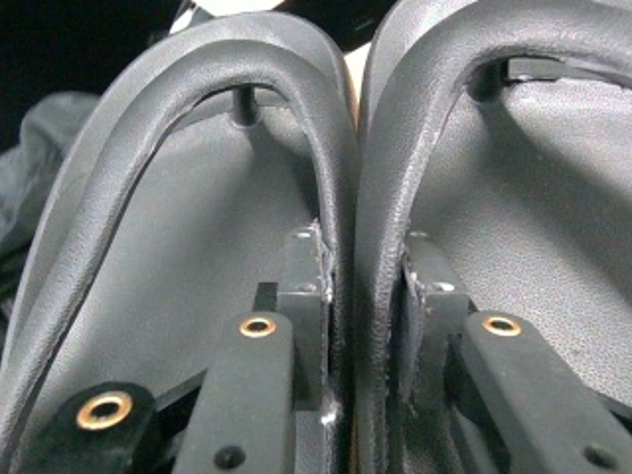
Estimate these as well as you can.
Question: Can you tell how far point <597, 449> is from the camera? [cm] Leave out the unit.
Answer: 5.2

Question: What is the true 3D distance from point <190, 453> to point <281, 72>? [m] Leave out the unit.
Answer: 0.112

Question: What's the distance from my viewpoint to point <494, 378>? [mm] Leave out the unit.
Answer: 66

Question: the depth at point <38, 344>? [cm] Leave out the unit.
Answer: 13.6

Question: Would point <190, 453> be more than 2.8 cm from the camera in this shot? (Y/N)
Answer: Y

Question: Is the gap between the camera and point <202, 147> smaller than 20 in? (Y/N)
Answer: Y

